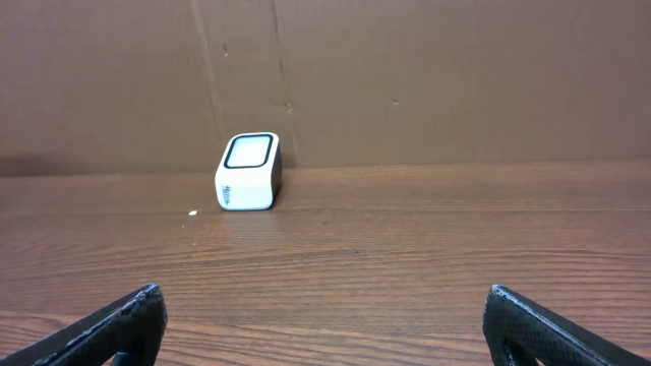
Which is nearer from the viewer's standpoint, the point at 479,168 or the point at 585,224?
the point at 585,224

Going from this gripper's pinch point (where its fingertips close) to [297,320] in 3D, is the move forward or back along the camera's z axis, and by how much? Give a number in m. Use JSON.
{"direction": "forward", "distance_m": 0.224}

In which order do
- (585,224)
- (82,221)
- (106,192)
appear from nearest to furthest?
1. (585,224)
2. (82,221)
3. (106,192)

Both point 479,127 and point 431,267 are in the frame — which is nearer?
point 431,267

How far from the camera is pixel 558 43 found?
0.51m

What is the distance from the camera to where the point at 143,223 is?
0.52 metres

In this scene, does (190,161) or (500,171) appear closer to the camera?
(500,171)

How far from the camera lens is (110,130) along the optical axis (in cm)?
69.4

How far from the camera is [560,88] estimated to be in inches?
20.89

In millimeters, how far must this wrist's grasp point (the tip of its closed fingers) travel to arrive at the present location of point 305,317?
247

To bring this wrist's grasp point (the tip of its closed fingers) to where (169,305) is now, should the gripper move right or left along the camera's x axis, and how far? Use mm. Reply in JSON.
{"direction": "left", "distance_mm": 164}

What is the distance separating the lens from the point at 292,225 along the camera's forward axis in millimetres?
473

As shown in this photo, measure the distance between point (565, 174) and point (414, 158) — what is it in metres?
0.24

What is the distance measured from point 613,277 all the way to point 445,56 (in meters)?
0.38

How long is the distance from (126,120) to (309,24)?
16.79 inches

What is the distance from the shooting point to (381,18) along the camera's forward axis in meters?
0.53

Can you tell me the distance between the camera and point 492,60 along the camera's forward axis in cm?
52.9

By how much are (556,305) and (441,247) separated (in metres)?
0.12

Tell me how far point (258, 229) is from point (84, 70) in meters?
0.51

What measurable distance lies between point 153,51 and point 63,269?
15.78 inches

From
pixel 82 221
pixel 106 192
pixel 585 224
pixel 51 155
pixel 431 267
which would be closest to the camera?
pixel 431 267

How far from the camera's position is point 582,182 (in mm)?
504

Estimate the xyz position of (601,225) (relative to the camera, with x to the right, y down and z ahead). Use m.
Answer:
(0.347, 0.054, 0.406)

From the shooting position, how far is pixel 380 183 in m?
0.56

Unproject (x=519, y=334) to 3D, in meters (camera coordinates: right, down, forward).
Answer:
(0.047, 0.037, 0.078)

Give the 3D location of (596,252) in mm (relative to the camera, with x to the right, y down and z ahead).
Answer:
(306, 79, 364)

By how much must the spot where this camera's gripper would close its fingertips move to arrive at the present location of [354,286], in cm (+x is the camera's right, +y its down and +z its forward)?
(3.4, 7.7, 25.9)
